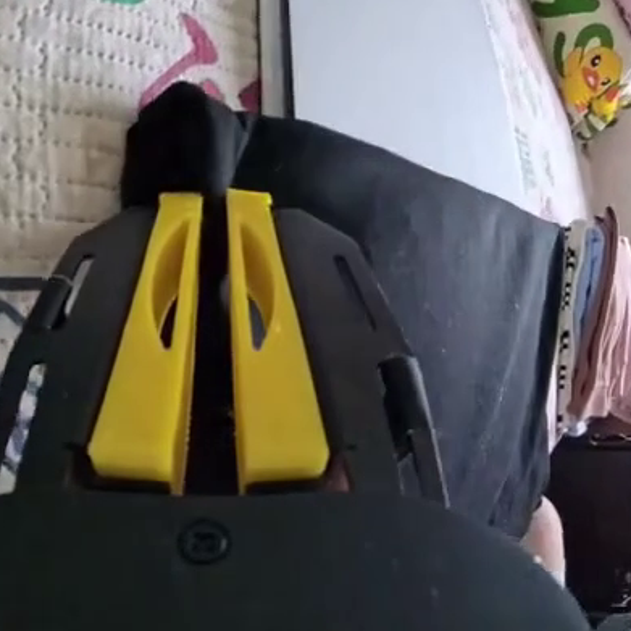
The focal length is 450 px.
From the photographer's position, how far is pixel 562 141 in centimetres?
98.7

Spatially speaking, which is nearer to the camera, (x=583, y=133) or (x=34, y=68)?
(x=34, y=68)

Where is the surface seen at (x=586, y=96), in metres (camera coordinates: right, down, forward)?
(0.855, -0.581, 1.149)

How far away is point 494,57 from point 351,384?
0.624 meters

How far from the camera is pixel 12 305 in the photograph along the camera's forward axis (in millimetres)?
120

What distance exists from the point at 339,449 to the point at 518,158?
62.9 cm

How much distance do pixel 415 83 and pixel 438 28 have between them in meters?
0.119

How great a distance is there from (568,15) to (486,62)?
91.1 centimetres

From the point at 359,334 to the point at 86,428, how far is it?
0.169 ft

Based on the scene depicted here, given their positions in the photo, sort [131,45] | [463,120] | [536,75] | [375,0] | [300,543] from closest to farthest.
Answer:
[300,543], [131,45], [375,0], [463,120], [536,75]

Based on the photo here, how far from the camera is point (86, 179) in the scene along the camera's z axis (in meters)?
0.134

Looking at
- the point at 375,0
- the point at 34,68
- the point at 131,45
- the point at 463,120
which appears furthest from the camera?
the point at 463,120

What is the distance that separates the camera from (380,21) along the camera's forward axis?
0.930 feet

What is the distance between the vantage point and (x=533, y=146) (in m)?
0.680

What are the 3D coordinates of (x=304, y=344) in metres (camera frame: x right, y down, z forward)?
(-0.002, 0.005, 0.086)

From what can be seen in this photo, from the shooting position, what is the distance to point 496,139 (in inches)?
18.96

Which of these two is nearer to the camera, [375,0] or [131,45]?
[131,45]

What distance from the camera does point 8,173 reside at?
0.116 m

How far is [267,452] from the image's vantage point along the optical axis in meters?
0.071

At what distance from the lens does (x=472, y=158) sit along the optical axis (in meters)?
0.403

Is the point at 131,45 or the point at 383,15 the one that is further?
the point at 383,15

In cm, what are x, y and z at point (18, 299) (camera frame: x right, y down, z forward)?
(-9.0, -0.1, 12.1)

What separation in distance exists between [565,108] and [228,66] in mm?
1463
